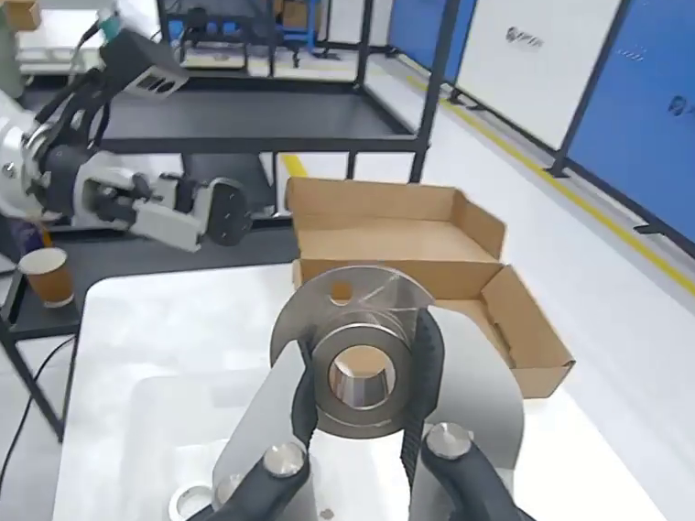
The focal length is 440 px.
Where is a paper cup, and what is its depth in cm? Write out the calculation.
Location: (49, 276)
Endpoints: (39, 248), (55, 308)
Apparent size = sqrt((55 - 39)**2 + (308 - 248)**2) = 62 px
Physical size ~ 12.4 cm
Depth = focal length * physical size / apparent size = 440 * 12.4 / 62 = 88.0 cm
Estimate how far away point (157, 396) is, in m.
0.42
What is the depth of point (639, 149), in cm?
220.4
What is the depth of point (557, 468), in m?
0.47
